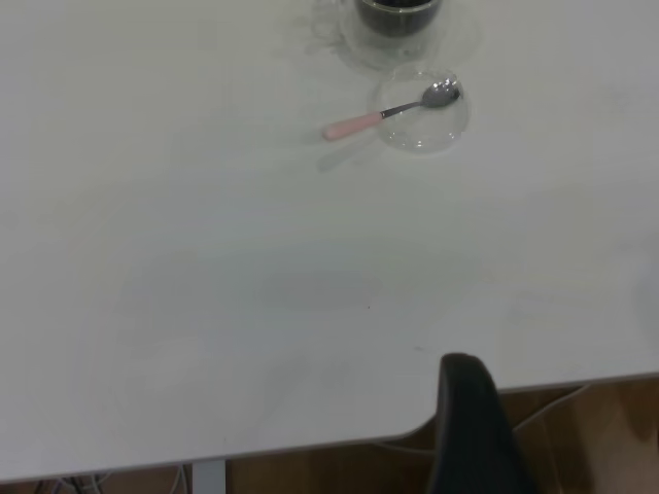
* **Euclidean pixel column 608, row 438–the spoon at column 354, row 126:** 99 cm
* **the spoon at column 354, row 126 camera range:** 55 cm
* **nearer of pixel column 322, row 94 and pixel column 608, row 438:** Pixel column 322, row 94
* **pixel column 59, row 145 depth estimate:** 55 cm
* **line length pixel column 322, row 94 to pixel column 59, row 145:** 23 cm
